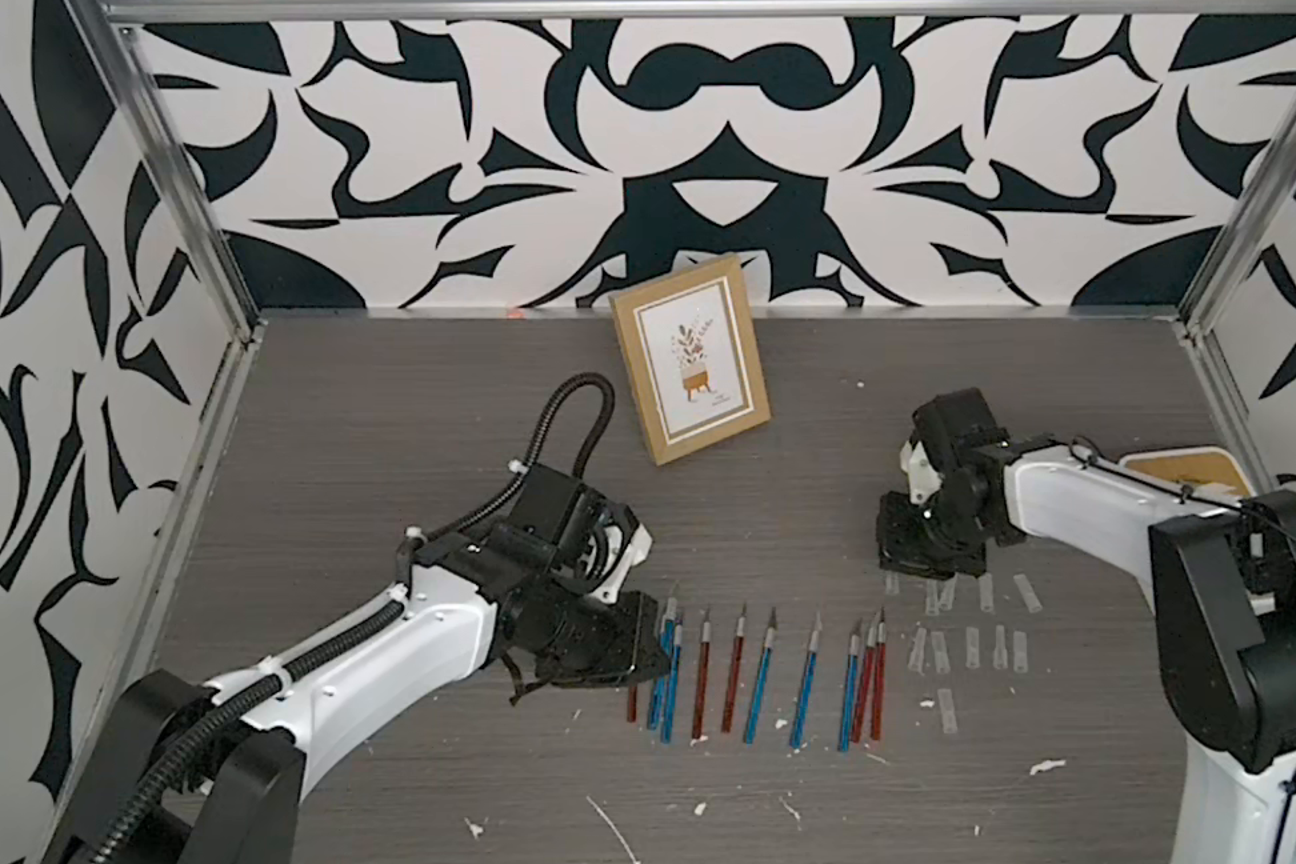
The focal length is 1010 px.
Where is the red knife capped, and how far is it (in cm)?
(728, 704), 91.9 cm
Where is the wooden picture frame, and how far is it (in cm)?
(688, 346), 106.2 cm
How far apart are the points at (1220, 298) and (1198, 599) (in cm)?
81.9
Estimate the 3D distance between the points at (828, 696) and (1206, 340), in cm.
73.1
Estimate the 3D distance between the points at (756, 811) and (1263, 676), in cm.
45.7
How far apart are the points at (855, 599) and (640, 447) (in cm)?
27.5
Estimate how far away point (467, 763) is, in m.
0.886
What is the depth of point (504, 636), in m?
0.645
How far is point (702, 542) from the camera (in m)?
1.042
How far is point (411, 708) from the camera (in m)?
0.578
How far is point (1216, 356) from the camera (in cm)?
126.5
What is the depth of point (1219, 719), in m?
0.541
